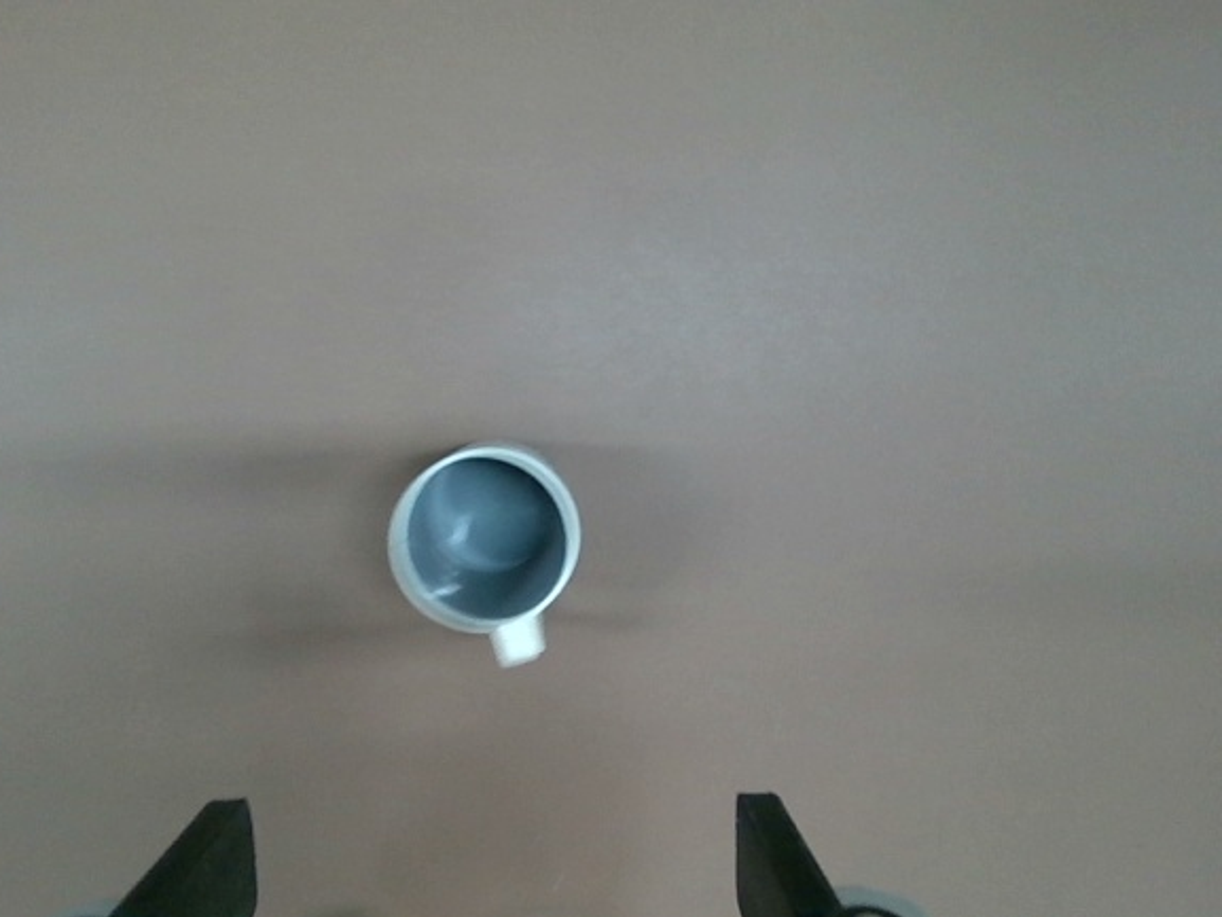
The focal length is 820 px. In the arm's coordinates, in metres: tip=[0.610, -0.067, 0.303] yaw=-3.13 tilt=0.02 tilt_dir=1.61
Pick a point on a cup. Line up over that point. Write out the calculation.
Cup: at (486, 536)
Spot straight below the gripper: (524, 545)
Offset right in the picture ~ -0.022 m
Offset up in the picture ~ 0.005 m
Picture right, in the arm's axes = (cos(yaw), sin(yaw)) = (cos(-3.13), sin(-3.13)) = (-1.000, -0.012)
Picture up, in the arm's axes = (-sin(yaw), cos(yaw)) = (0.012, -1.000)
Move = offset right * picture right + offset up * picture up = -0.022 * (-1.000, -0.012) + 0.005 * (0.012, -1.000) = (0.022, -0.005) m
Target = tip + move = (0.610, -0.067) + (0.022, -0.005) = (0.632, -0.072) m
Length of the move = sqrt(0.022**2 + (-0.005)**2) = 0.023 m
Already lined up (within 0.02 m)? 0.023 >= 0.02, so no
